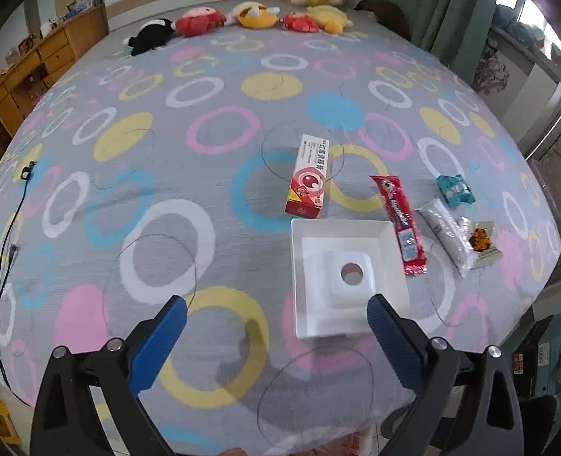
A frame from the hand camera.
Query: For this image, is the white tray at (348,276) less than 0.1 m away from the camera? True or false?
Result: False.
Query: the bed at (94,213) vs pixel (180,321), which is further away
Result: bed at (94,213)
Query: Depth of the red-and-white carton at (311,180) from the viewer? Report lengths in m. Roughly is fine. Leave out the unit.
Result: 0.22
